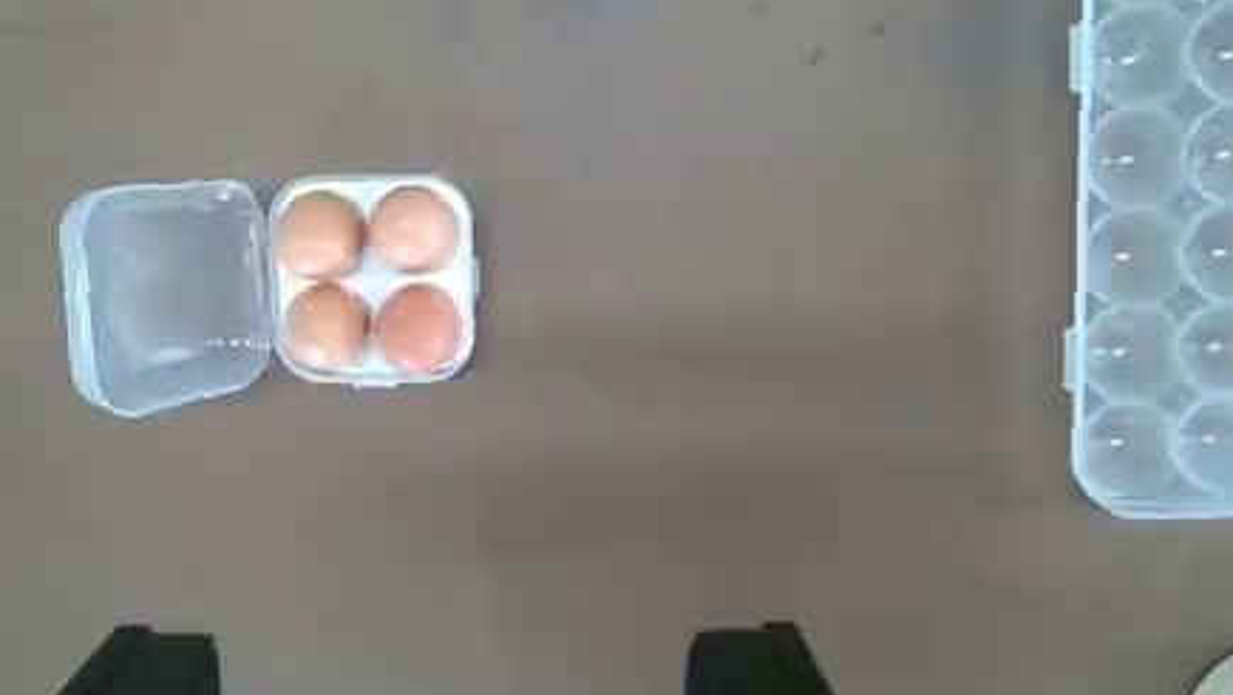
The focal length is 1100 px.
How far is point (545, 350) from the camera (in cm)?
57.7
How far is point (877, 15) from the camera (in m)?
0.54
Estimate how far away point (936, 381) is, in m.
0.57
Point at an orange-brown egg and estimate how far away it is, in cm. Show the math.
Pixel: (324, 222)
Edges: (279, 234), (361, 234)
Size in pixels = 361 - 279 = 82 px
Real size: about 3.9 cm
Depth = focal length * real size / size in pixels = 1100 * 3.9 / 82 = 52.3 cm
